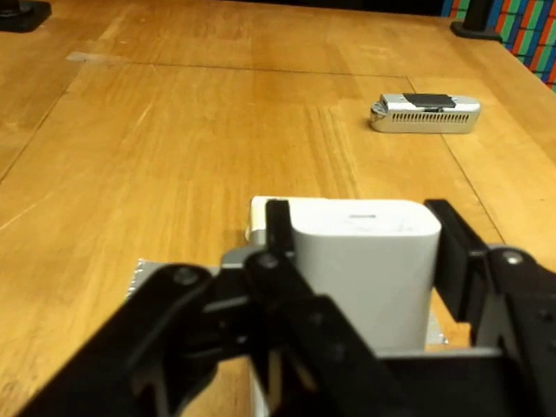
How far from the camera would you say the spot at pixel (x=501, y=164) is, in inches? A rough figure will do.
15 in
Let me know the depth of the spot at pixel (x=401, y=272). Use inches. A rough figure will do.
6 in
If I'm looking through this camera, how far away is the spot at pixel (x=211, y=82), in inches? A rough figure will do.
19 in
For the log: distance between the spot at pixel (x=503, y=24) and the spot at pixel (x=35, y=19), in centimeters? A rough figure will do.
71 cm
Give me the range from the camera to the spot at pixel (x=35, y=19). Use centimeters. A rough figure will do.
55 cm
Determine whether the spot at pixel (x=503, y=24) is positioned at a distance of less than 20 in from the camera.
no
